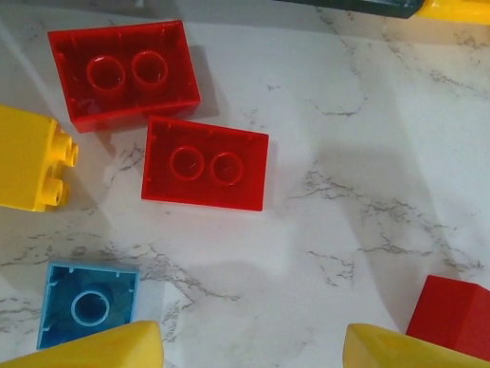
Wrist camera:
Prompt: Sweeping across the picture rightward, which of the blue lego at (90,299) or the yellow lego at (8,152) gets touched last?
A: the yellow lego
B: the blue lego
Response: B: the blue lego

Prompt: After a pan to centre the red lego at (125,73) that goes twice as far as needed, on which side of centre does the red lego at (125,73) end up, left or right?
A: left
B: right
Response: B: right

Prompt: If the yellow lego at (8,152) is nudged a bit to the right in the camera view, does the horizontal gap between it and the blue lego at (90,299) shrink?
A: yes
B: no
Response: A: yes

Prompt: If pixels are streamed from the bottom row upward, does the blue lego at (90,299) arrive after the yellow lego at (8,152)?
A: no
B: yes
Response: A: no

